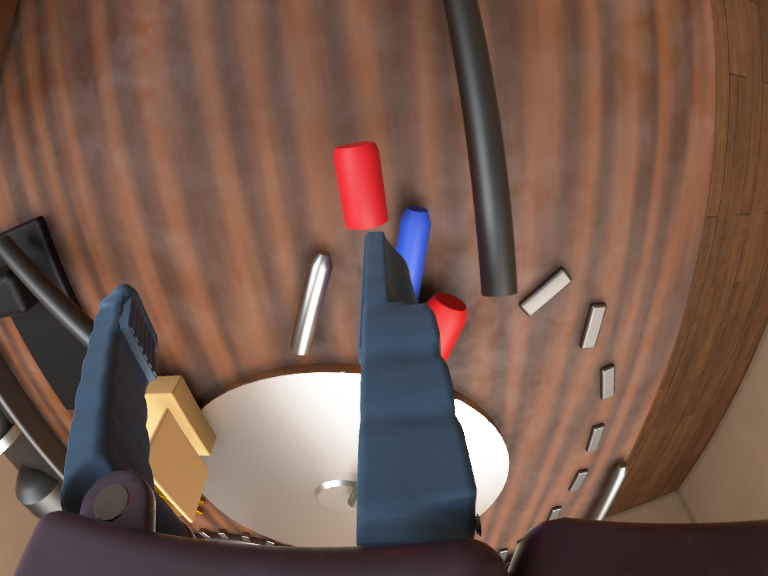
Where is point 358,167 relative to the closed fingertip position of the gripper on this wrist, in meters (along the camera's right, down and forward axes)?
(-0.006, -0.058, 0.021)

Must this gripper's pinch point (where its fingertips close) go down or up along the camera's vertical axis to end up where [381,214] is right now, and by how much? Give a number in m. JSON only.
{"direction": "up", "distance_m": 0.034}

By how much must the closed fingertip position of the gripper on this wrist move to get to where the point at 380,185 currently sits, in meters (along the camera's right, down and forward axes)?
(0.006, -0.050, 0.033)

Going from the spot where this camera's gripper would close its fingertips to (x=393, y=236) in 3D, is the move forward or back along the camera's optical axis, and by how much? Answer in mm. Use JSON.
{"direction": "forward", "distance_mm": 120}

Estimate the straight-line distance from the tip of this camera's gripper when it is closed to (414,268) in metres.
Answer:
0.113

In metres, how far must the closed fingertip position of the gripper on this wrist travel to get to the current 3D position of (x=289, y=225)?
0.138

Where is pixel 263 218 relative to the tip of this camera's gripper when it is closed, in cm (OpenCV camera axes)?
(-9.0, -4.6, 10.9)

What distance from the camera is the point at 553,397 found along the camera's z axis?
412mm

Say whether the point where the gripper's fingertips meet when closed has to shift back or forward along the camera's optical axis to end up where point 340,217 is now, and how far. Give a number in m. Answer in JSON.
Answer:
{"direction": "forward", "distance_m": 0.111}

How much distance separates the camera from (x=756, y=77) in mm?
829

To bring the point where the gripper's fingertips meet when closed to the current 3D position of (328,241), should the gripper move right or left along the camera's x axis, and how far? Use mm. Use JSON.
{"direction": "left", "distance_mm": 37}

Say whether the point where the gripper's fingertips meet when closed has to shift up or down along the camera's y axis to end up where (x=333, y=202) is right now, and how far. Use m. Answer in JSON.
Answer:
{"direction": "up", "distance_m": 0.056}

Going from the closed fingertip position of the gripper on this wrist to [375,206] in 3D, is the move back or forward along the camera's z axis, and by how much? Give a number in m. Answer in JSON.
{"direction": "forward", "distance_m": 0.034}

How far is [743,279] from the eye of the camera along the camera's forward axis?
1.255 m

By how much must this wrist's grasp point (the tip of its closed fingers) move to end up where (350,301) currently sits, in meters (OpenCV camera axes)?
(-0.022, 0.023, 0.148)

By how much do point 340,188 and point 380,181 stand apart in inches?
0.96

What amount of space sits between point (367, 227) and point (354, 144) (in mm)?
52

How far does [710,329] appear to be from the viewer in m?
1.380

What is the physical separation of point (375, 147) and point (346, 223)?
0.051m

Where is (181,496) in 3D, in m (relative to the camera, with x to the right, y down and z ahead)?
(-0.194, 0.200, 0.298)
